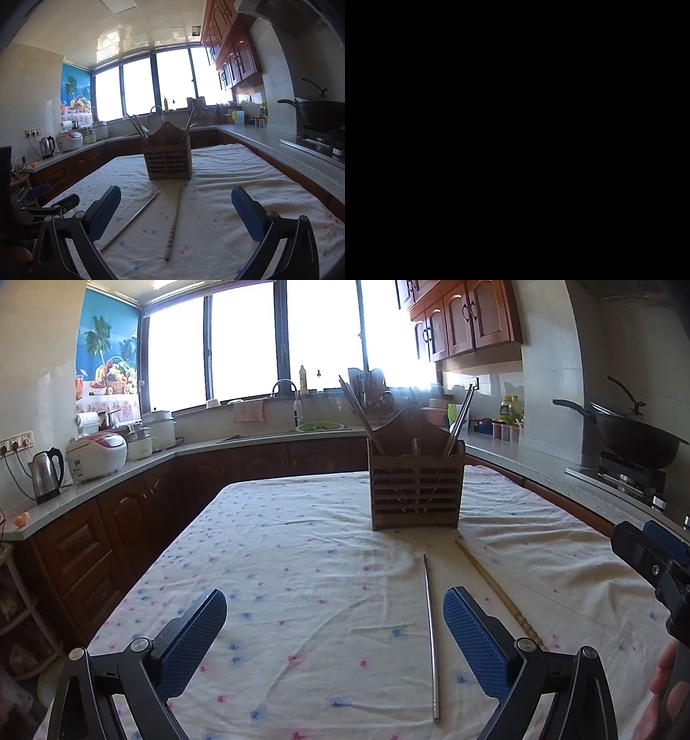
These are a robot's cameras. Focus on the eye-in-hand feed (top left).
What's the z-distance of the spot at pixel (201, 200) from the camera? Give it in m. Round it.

0.29 m

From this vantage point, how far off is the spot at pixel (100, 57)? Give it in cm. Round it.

175 cm

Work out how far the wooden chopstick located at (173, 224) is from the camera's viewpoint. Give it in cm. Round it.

22 cm

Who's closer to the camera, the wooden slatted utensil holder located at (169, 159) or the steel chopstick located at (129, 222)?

the steel chopstick

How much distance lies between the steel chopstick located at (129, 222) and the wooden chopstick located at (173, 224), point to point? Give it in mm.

92 mm

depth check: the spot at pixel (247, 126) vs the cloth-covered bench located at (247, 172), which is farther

the spot at pixel (247, 126)

